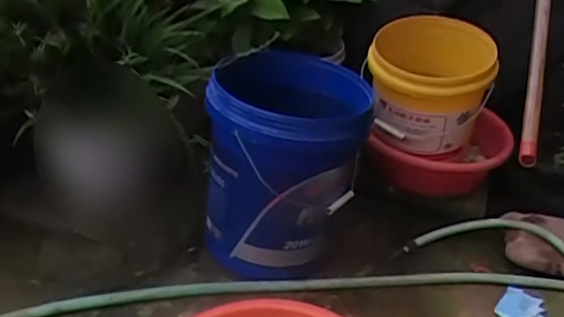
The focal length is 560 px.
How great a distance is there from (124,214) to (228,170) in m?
0.283

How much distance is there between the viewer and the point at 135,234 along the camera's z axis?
45.23 inches

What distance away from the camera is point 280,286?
1082mm

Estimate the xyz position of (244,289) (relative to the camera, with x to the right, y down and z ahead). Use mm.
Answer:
(-71, 250, 1067)

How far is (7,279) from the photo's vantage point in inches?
42.02

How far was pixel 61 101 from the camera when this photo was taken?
1126mm

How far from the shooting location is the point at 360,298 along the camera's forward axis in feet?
3.469

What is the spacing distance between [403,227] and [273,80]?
1.343 ft

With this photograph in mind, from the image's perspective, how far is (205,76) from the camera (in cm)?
118.6

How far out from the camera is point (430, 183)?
1.223 metres

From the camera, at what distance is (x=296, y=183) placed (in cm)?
95.8

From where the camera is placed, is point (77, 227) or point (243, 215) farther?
point (77, 227)

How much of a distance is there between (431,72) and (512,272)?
0.438 metres

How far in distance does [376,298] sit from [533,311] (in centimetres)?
28.7

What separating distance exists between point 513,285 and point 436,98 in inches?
15.56

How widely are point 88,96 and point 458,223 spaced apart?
0.816 m

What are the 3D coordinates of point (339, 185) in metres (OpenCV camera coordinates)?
(0.105, 0.049, 1.024)

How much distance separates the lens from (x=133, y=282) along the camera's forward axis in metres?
1.089

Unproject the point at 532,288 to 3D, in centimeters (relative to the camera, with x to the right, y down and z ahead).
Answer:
(48.5, 25.1, 108.1)

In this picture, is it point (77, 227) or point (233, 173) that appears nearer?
point (233, 173)

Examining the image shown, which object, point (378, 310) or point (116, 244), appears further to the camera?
point (116, 244)
